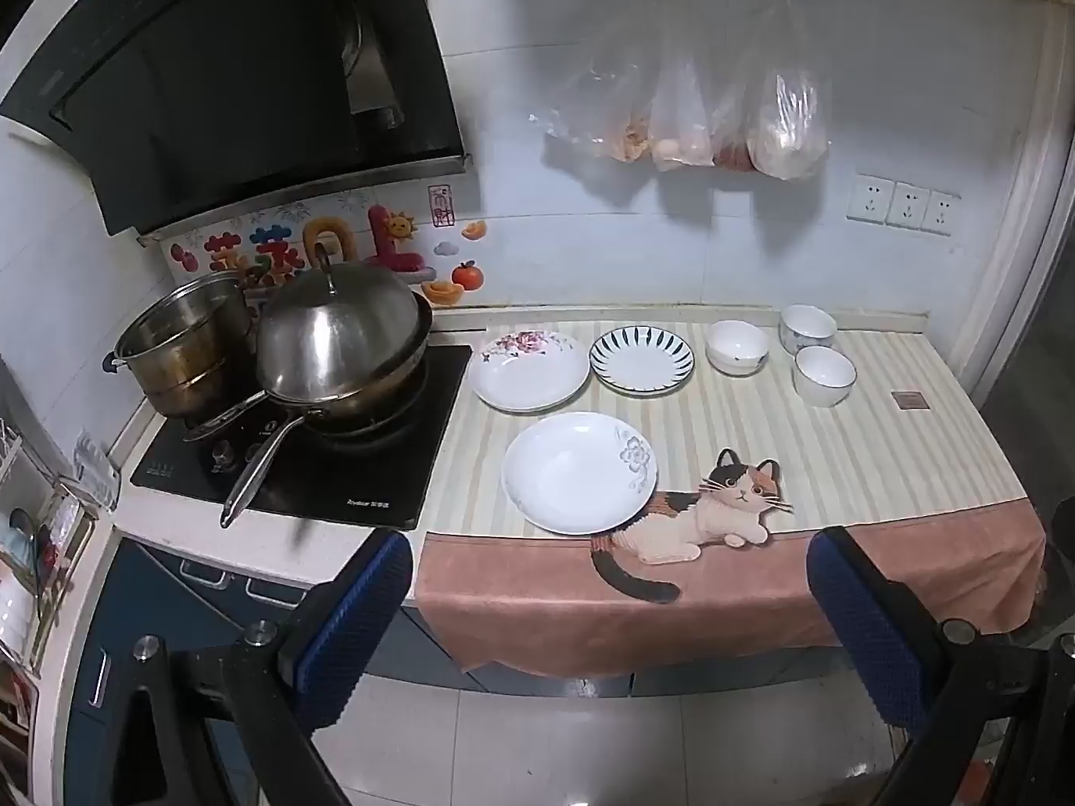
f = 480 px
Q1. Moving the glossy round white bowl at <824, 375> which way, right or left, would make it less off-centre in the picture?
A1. Left.

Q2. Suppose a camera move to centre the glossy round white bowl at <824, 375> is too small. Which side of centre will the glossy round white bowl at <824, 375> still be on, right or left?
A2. Right.

